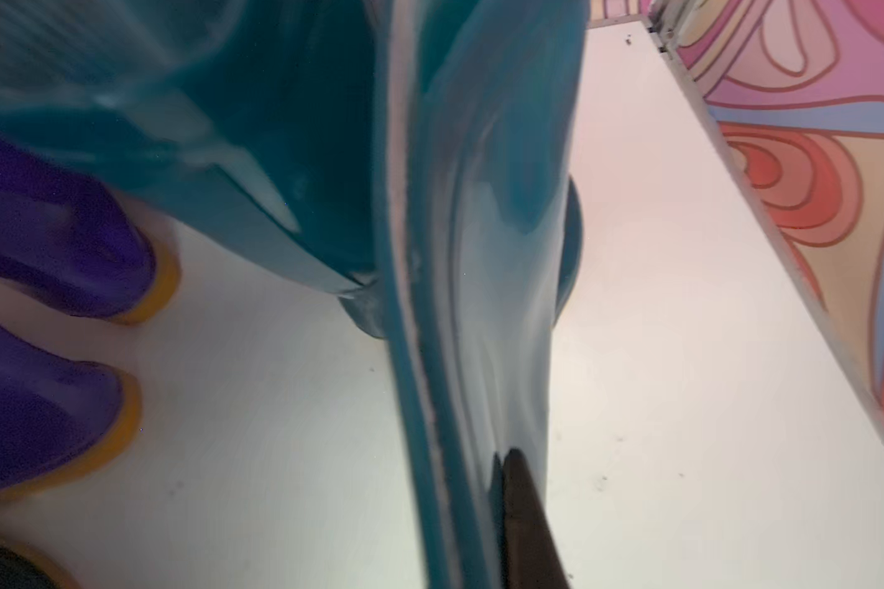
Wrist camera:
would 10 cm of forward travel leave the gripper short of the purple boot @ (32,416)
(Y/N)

N

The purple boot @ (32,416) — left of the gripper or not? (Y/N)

Y

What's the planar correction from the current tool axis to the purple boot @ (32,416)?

left: 23.9 cm, then down: 8.2 cm

